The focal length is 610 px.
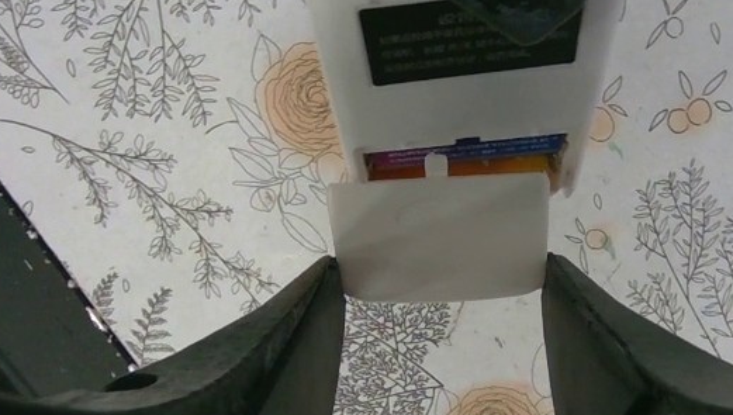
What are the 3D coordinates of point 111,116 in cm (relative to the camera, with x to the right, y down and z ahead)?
(-8.7, -3.2, 22.2)

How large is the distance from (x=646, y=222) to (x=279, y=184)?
136 mm

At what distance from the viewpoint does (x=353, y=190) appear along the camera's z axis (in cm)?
13.5

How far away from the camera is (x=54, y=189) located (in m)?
0.231

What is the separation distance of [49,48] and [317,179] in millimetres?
99

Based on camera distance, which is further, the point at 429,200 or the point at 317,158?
the point at 317,158

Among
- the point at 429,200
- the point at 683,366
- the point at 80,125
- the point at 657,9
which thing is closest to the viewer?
the point at 683,366

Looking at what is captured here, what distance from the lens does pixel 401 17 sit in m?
0.097

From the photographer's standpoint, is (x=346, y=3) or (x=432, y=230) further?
(x=432, y=230)

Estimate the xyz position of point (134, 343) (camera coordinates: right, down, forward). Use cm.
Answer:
(-8.7, 5.2, 24.6)

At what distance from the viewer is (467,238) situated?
136mm

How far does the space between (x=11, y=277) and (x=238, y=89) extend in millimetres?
112

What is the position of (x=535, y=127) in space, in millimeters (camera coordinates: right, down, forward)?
(34, -16, 119)

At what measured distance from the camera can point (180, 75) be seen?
0.216 metres

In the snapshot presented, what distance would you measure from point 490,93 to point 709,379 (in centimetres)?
6.2

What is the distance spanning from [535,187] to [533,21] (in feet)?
0.165

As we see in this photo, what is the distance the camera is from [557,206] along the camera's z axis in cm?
21.7

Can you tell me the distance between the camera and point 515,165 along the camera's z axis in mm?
132

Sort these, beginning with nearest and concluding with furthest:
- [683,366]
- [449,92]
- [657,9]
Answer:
1. [683,366]
2. [449,92]
3. [657,9]

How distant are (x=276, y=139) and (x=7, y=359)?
13.7 cm

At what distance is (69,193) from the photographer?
0.758ft

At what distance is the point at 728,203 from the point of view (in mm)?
211

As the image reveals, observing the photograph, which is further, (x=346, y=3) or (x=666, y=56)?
(x=666, y=56)
